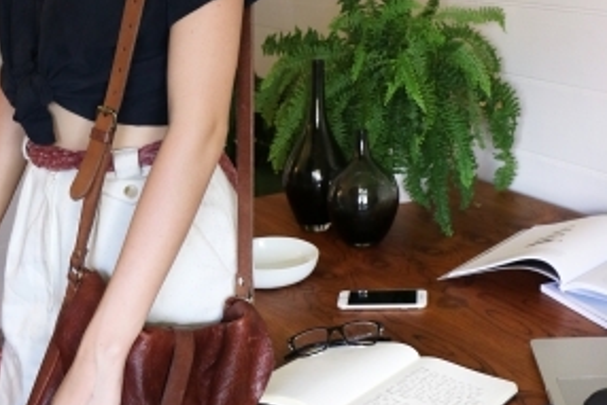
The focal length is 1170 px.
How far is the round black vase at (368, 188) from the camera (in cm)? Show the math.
Edge pixels: (364, 130), (364, 247)
Physical size across the line of sight ≈ 19.1 cm
Size in the image = 247 - 130 = 117 px
Distance from the camera = focal length · physical size / size in the image = 1170 · 19.1 / 117 = 191.0 cm
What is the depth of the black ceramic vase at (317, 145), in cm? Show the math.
Edge pixels: (324, 65), (293, 212)
Physical size across the line of sight ≈ 26.0 cm
Size in the image = √((324 - 293)² + (212 - 65)²) = 150 px
Distance from the camera = focal length · physical size / size in the image = 1170 · 26.0 / 150 = 202.8 cm
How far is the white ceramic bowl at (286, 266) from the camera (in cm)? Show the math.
Edge pixels: (252, 260), (318, 260)
Physical size across the line of sight ≈ 10.4 cm
Size in the image = 318 - 252 = 66 px
Distance from the camera = focal length · physical size / size in the image = 1170 · 10.4 / 66 = 184.4 cm
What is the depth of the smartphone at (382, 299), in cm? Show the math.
Edge pixels: (337, 300), (428, 299)
Physical size across the line of sight ≈ 13.2 cm
Size in the image = √((428 - 337)² + (300 - 299)²) = 91 px
Distance from the camera = focal length · physical size / size in the image = 1170 · 13.2 / 91 = 169.7 cm
